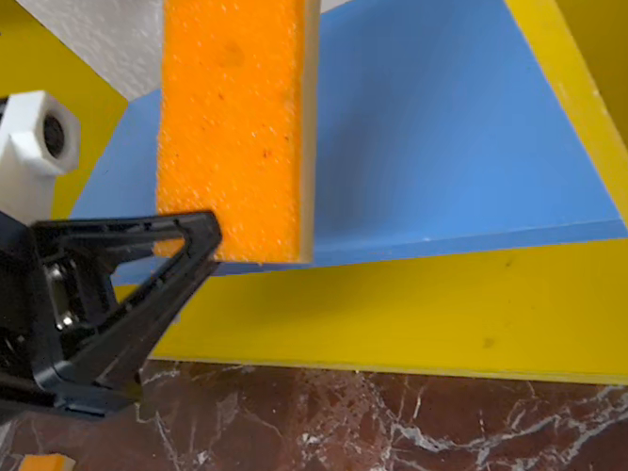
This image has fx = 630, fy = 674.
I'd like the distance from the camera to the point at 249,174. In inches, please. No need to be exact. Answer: 10 inches
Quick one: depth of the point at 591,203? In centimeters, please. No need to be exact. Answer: 24 centimeters
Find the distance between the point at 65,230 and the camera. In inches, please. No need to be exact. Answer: 11 inches
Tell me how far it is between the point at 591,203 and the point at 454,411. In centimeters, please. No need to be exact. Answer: 20 centimeters
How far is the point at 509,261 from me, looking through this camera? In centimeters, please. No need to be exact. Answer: 41 centimeters
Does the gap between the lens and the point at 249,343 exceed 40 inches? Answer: no
